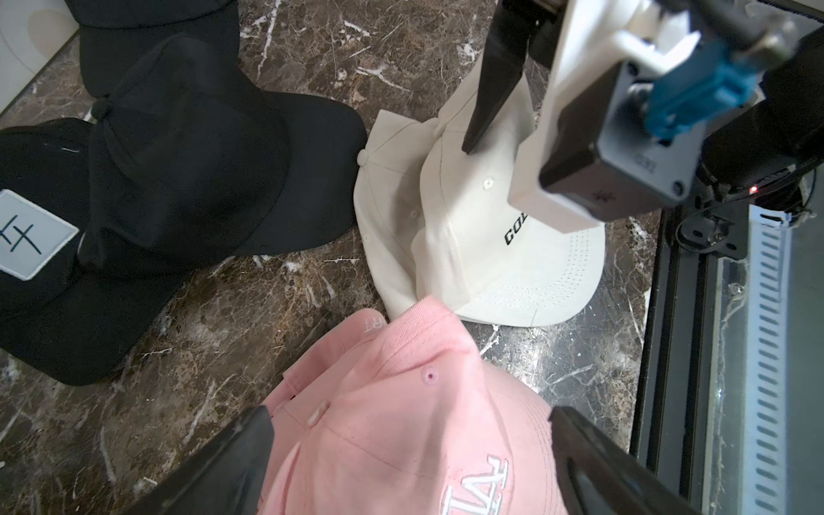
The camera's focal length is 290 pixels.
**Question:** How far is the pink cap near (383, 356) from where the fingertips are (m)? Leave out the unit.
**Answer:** 0.056

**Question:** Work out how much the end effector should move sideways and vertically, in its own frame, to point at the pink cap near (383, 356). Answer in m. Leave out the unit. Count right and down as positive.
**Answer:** -0.013, 0.023

